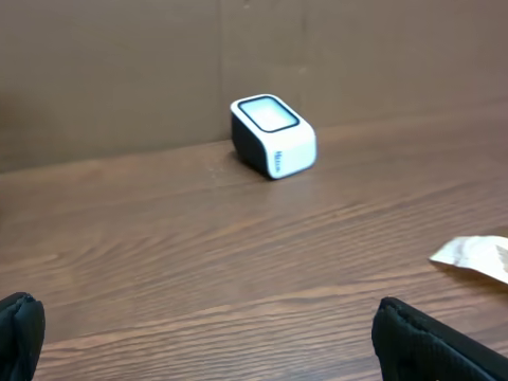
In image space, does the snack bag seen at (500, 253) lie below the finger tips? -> no
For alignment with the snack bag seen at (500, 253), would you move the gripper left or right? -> right
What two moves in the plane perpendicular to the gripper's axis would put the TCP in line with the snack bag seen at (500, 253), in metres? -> right 0.252 metres / down 0.102 metres
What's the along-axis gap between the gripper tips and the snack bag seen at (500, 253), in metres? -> ~0.166 metres
